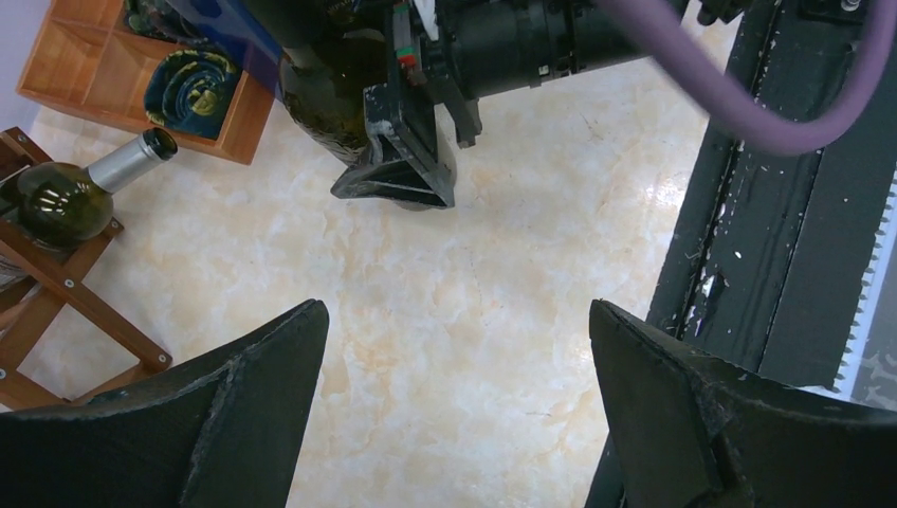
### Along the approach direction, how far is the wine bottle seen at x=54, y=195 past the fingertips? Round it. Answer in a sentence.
The approach depth from the fingertips to the wine bottle seen at x=54, y=195 is about 0.21 meters.

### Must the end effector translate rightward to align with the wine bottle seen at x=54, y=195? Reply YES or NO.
NO

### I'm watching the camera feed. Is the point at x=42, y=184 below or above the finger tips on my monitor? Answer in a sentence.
The point at x=42, y=184 appears above the finger tips in the photo.

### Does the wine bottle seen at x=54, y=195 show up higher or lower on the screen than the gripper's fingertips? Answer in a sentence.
In the picture, the wine bottle seen at x=54, y=195 appears higher than the gripper's fingertips.

